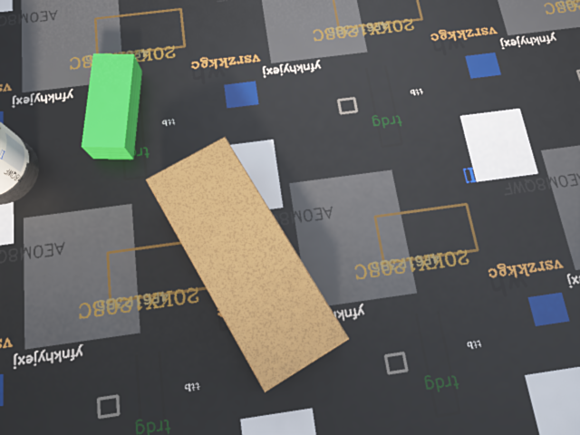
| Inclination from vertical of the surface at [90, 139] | 90 deg |
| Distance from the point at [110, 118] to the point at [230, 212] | 11.7 cm |
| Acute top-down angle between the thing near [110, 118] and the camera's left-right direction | 89 deg |
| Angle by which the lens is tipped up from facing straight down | 15 deg |
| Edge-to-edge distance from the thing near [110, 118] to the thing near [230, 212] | 3.9 cm |
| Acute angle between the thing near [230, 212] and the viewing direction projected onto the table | 35 deg |
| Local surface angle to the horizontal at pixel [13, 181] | 90 deg |
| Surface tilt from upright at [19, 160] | 0 deg |
